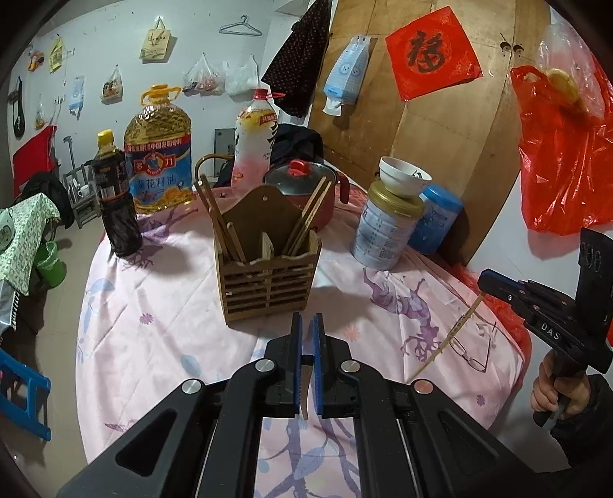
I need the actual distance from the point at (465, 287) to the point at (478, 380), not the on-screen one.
26.3 cm
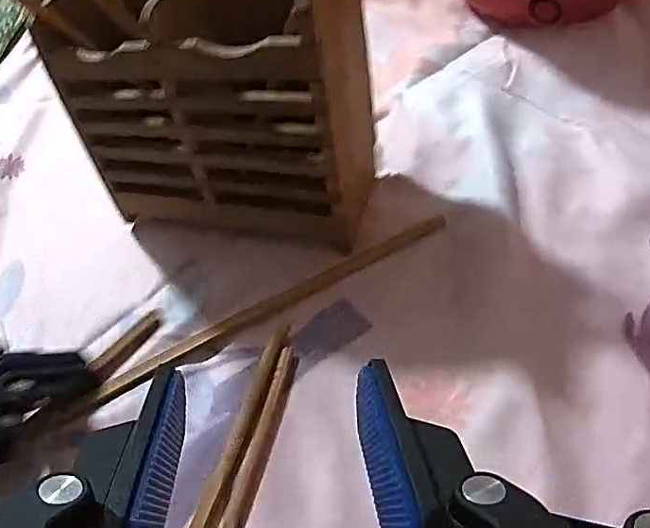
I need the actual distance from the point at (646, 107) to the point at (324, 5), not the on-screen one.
22.1 cm
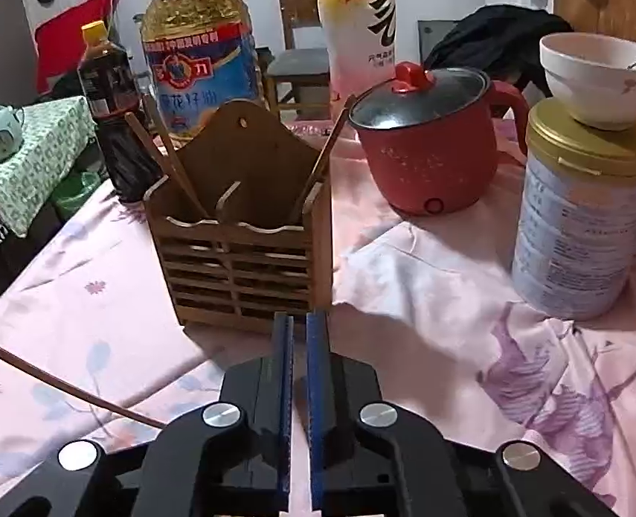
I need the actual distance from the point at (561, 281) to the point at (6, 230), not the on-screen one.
176.0 cm
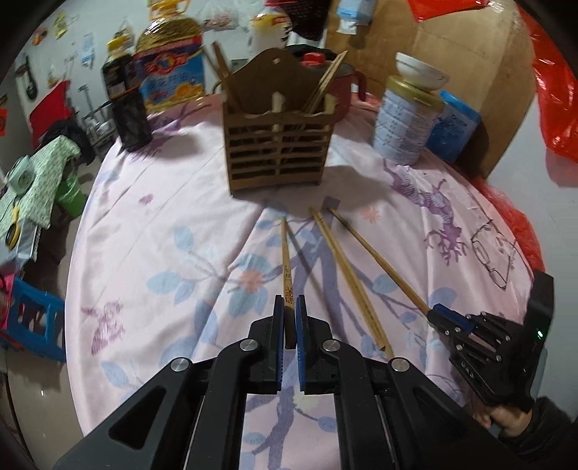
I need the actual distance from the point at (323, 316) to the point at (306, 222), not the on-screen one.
12.8 cm
